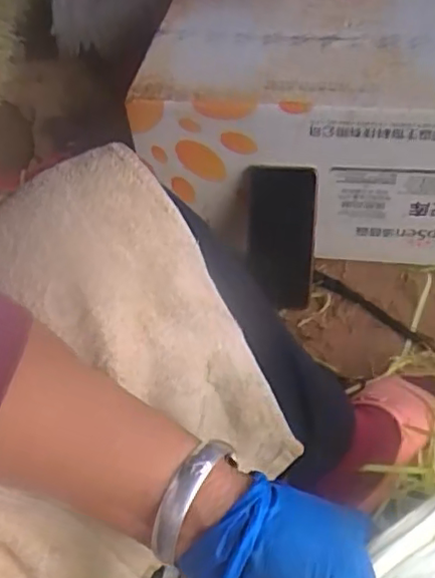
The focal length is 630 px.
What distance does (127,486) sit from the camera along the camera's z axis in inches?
10.86

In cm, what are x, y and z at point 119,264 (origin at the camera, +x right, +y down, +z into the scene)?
(-5.1, -1.3, 32.9)

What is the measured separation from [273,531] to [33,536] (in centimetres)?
12.0

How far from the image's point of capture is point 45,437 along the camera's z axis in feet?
0.905

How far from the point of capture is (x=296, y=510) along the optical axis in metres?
0.269

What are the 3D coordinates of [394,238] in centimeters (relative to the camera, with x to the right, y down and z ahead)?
(22.5, -6.5, 78.8)

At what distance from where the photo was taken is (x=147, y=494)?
0.901 feet

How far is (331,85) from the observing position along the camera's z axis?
0.690 meters

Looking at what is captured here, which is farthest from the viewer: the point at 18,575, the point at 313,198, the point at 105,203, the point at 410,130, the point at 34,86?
the point at 34,86

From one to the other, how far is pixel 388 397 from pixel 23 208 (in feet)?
1.379

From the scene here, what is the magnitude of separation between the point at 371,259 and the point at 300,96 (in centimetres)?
25.1

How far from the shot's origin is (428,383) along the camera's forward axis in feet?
2.154

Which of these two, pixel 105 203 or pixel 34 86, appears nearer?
pixel 105 203

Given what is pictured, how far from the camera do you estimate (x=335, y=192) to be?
747 millimetres

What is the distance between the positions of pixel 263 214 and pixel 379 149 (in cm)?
16.4

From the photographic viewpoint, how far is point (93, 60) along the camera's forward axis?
104.4 centimetres

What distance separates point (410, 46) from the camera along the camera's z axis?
71.7 cm

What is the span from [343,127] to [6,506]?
20.43 inches

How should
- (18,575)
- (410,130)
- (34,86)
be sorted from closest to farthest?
(18,575)
(410,130)
(34,86)

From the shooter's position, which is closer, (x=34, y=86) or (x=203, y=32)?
(x=203, y=32)

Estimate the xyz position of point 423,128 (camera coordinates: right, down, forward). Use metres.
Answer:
(0.220, -0.172, 0.661)

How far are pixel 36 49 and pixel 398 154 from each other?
2.371 ft

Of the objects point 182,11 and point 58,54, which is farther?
point 58,54
